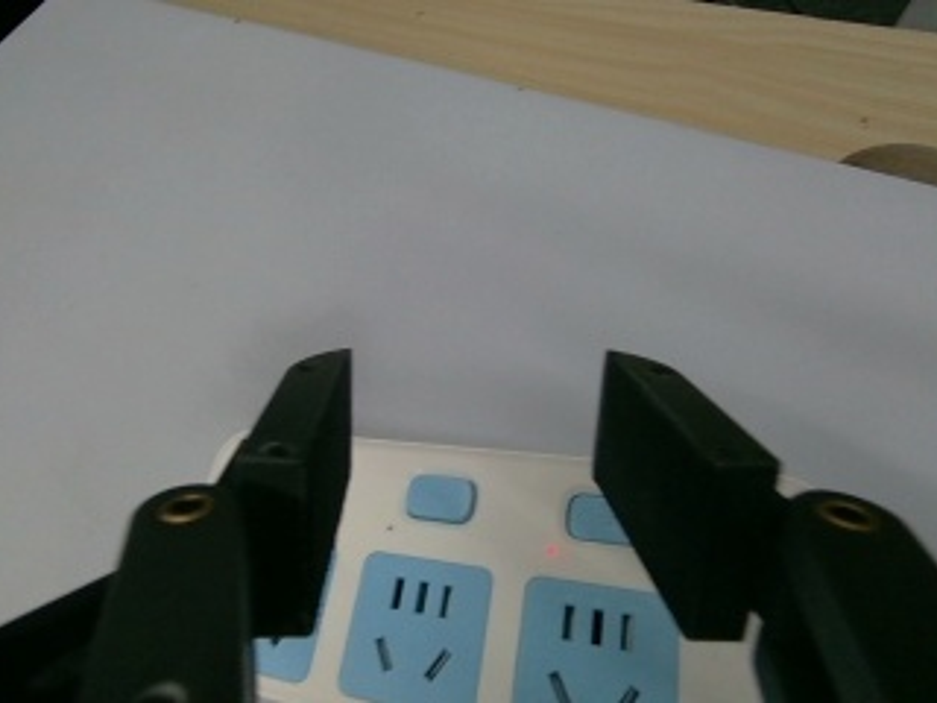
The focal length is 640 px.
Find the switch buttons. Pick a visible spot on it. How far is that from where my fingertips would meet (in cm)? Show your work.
Where the fingertips would meet: pixel (462, 388), depth ~ 11.2 cm
Switch buttons: pixel (443, 496), depth ~ 16.7 cm
Forward = object depth - fingertip depth = 16.7 - 11.2 = 5.5 cm
Right of the fingertips ~ -0.1 cm
Down from the fingertips ~ 3.2 cm
Distance = sqrt(forward**2 + right**2 + down**2) = sqrt(5.5**2 + (-0.1)**2 + 3.2**2) = 6.4 cm
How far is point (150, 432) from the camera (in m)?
0.245
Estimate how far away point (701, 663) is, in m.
0.133
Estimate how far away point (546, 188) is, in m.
0.244
